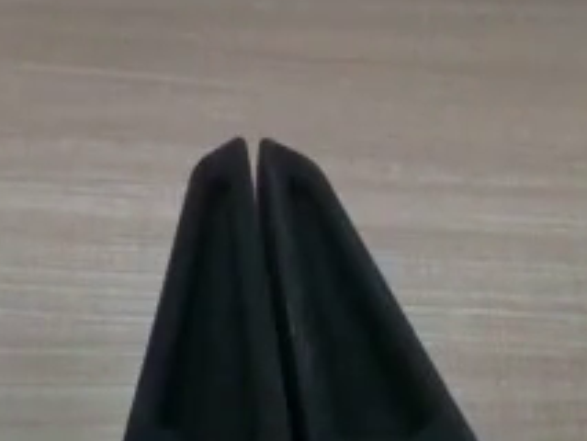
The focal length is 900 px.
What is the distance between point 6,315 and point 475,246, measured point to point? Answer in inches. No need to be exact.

Estimated: 9 in.

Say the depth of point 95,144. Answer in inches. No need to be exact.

I'd estimate 17 in.

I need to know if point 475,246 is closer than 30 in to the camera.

yes

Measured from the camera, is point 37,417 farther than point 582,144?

no

